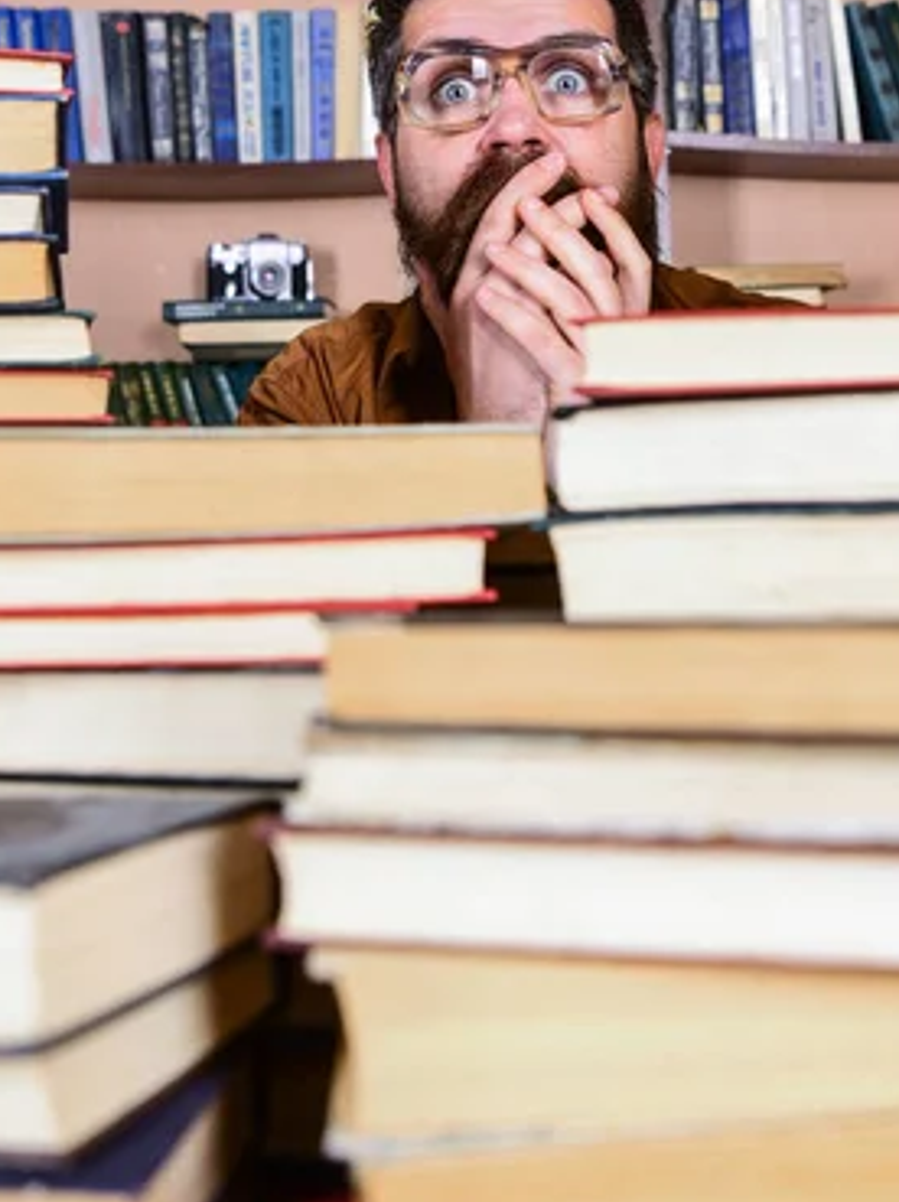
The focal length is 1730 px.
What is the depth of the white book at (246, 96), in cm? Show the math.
Edges: (245, 10), (250, 163)
Physical size: about 22.2 cm
Size in pixels = sqrt((250 - 245)^2 + (163 - 10)^2) = 153 px
Distance from the camera = focal length * physical size / size in pixels = 1730 * 22.2 / 153 = 251.0 cm
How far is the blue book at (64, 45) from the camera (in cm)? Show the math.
Edges: (53, 8), (70, 163)
Physical size: about 22.4 cm
Size in pixels = sqrt((70 - 53)^2 + (163 - 8)^2) = 156 px
Distance from the camera = focal length * physical size / size in pixels = 1730 * 22.4 / 156 = 248.4 cm
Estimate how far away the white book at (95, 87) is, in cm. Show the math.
Edges: (85, 10), (98, 164)
Physical size: about 22.1 cm
Size in pixels = sqrt((98 - 85)^2 + (164 - 10)^2) = 155 px
Distance from the camera = focal length * physical size / size in pixels = 1730 * 22.1 / 155 = 246.7 cm
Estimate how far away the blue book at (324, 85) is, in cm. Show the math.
Edges: (322, 9), (322, 161)
Physical size: about 21.9 cm
Size in pixels = 161 - 9 = 152 px
Distance from the camera = focal length * physical size / size in pixels = 1730 * 21.9 / 152 = 249.3 cm
